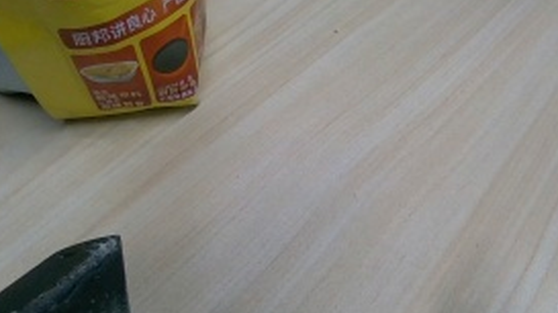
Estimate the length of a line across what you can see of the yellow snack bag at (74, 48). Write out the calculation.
Actual span: about 5.3 cm
Opposite edges: (3, 48), (201, 48)
Span in the image = 201 - 3 = 198 px
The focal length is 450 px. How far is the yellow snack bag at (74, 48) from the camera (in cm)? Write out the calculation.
Distance = focal length * actual span / span in the image = 450 * 5.3 / 198 = 12.0 cm
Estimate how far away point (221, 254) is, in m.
0.130
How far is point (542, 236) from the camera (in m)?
0.143
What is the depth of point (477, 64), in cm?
18.7
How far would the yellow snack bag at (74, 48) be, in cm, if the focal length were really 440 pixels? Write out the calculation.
Distance = focal length * actual span / span in the image = 440 * 5.3 / 198 = 11.8 cm
